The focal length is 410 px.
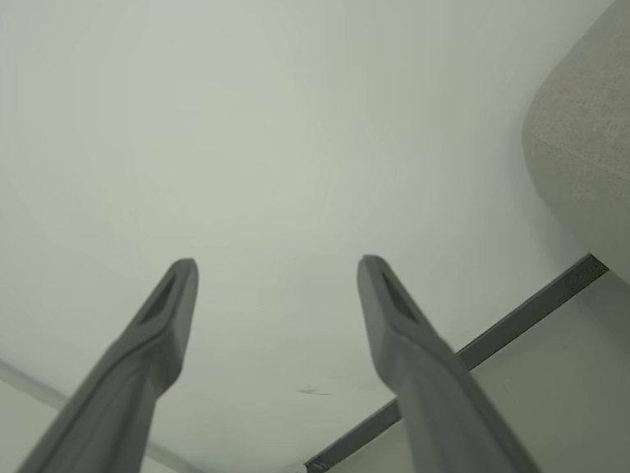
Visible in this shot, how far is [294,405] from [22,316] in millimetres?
533

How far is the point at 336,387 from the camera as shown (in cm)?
75.7

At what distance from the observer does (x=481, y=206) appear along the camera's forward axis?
599mm

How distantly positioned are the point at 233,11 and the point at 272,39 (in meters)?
0.053

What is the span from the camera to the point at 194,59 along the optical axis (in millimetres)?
486

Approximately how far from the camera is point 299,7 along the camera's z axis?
467mm

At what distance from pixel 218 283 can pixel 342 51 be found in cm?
37.6

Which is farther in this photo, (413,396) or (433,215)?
(433,215)

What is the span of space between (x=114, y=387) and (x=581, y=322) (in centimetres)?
73.2

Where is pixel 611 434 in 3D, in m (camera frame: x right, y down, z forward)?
(0.362, 0.243, 0.525)

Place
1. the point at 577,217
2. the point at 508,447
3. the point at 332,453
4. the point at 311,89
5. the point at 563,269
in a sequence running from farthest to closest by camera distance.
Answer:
the point at 332,453 > the point at 563,269 > the point at 311,89 > the point at 577,217 > the point at 508,447

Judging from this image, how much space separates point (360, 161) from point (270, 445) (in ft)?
2.028

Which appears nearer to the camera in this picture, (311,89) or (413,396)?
(413,396)

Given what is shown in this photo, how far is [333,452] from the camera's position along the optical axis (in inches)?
32.87

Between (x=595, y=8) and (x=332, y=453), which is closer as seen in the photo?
(x=595, y=8)

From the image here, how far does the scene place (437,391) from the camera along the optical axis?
7.4 cm

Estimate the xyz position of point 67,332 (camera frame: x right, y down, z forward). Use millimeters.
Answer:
(-448, 175, 677)

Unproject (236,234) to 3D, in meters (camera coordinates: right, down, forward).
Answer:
(-0.117, -0.005, 0.600)

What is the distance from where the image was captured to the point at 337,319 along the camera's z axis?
2.239 feet

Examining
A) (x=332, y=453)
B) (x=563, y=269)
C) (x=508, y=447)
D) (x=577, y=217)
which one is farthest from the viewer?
(x=332, y=453)

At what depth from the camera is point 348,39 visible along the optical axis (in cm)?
48.6

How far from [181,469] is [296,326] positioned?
44.9cm

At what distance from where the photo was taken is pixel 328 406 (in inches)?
30.67
